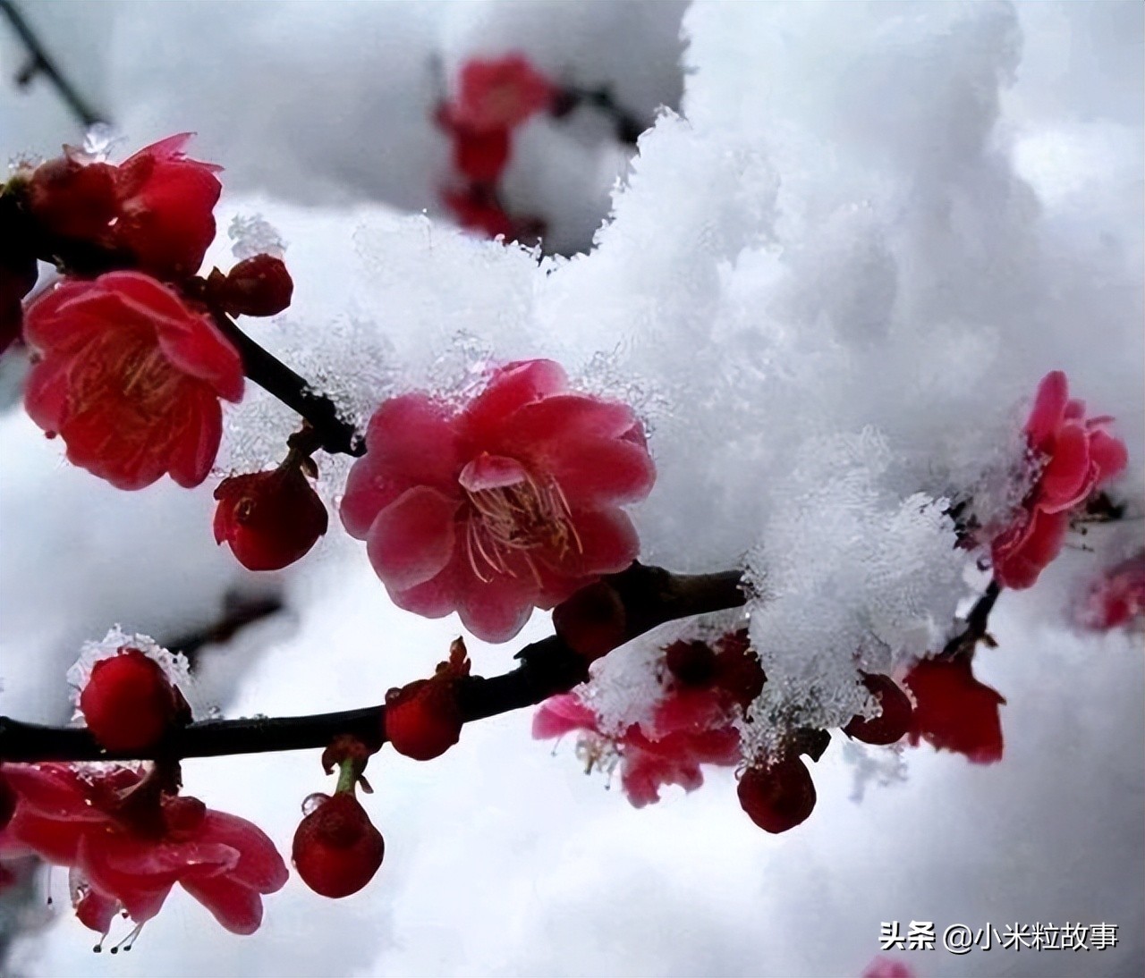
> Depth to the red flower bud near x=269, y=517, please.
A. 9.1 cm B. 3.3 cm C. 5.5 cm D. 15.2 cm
D
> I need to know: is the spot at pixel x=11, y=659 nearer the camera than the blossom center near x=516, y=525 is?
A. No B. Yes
A
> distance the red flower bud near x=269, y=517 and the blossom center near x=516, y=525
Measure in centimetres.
1.9 cm.
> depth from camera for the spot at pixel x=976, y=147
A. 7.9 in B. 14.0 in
A
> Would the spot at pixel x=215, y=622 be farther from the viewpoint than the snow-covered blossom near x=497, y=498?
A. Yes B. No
A
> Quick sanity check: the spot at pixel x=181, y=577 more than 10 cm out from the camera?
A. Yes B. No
A
